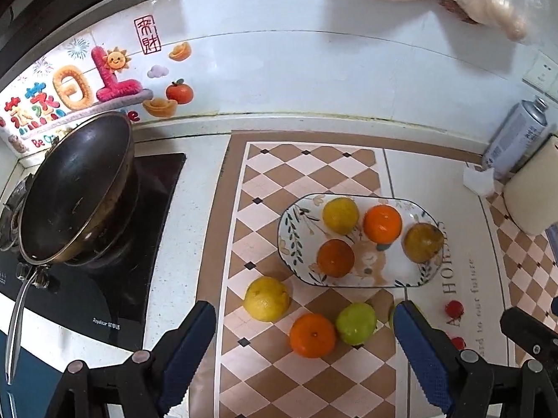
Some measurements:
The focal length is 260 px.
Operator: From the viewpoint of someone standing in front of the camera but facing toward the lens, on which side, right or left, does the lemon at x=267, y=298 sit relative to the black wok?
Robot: left
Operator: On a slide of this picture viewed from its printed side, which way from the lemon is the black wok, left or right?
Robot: left
